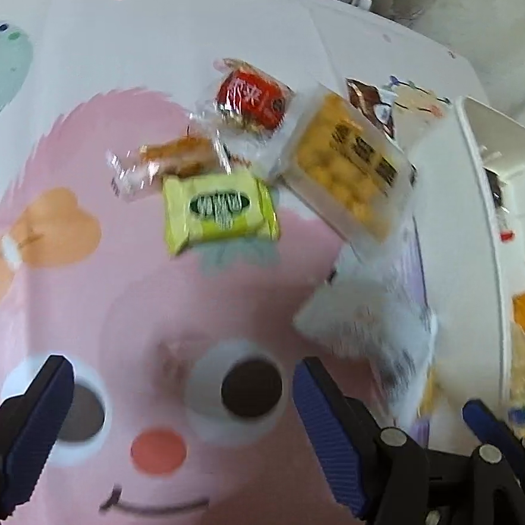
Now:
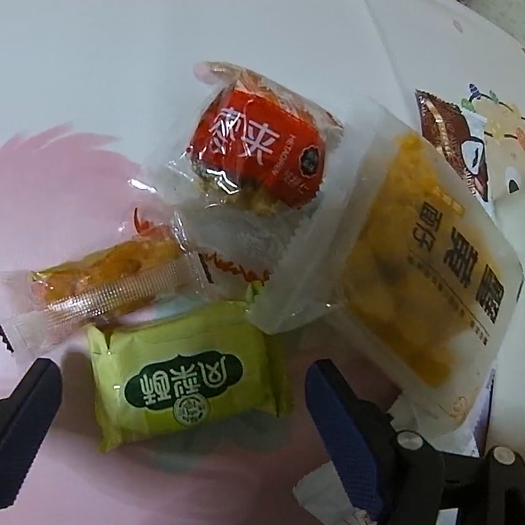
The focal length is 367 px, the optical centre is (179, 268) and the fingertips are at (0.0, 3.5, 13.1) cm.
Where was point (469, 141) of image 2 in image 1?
[379, 104]
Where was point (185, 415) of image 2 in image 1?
[221, 224]
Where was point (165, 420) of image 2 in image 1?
[210, 226]
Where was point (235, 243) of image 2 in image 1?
[240, 146]
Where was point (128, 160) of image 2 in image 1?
[181, 106]
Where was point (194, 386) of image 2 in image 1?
[225, 208]
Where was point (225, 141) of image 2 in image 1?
[234, 93]
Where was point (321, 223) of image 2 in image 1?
[283, 132]
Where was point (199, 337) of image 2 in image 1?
[226, 182]
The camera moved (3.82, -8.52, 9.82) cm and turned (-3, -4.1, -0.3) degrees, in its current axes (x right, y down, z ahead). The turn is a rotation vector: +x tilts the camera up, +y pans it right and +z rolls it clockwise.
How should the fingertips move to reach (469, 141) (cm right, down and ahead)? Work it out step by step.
In image 1: (379, 104)
Lens distortion: too large to triangulate
Estimated depth ≈ 13.9 cm
Right of the camera ≈ 15.2 cm
Down from the camera ≈ -6.7 cm
From the fingertips = (right, down, depth) − fingertips = (15.2, -6.7, 13.9) − (0.0, 3.5, 13.1) = (15.2, -10.2, 0.8) cm
If I closed now, would that point be between the fingertips? no
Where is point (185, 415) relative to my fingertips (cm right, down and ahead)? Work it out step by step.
In image 1: (221, 224)
Lens distortion: small
Corrected for the turn = (221, 224) rotated by (3, 4.1, 0.3) degrees = (249, 204)
Disparity in y = 204 − 415 = -211 px
Pixels from centre = 204 − 268 = -64 px
Depth = (focal length × move down − pixels from centre × move ahead) ÷ disparity = (367 × (-8.52) − (-64) × 9.82) ÷ (-211) = (-3126.84 − (-628.48)) ÷ (-211) = -2498.36 ÷ (-211) = 11.8 cm
Right of the camera ≈ 0.2 cm
Down from the camera ≈ 5.0 cm
From the fingertips = (right, down, depth) − fingertips = (0.2, 5.0, 11.8) − (0.0, 3.5, 13.1) = (0.2, 1.5, -1.3) cm
If I closed now, would that point be between the fingertips? maybe
